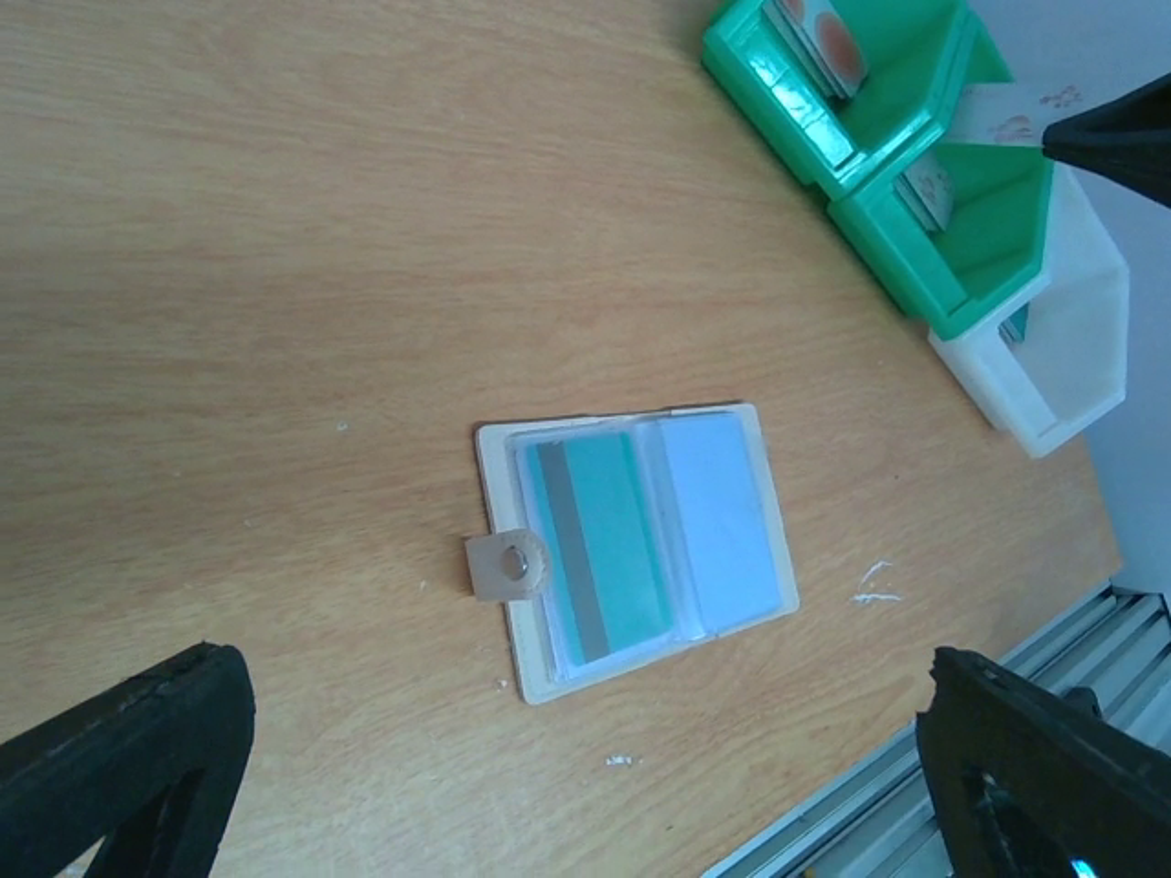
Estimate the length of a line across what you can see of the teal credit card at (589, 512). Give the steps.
Real span ≈ 8.6 cm
Edge pixels: (572, 437), (621, 649)
Apparent span = √((621 - 572)² + (649 - 437)²) = 218 px
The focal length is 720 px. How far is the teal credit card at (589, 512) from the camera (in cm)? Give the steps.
Distance = focal length × real span / apparent span = 720 × 8.6 / 218 = 28.4 cm
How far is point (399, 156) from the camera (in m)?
0.279
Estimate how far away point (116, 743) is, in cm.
6.9
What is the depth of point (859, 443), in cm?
41.8
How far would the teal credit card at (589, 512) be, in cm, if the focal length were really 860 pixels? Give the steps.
Distance = focal length × real span / apparent span = 860 × 8.6 / 218 = 33.9 cm
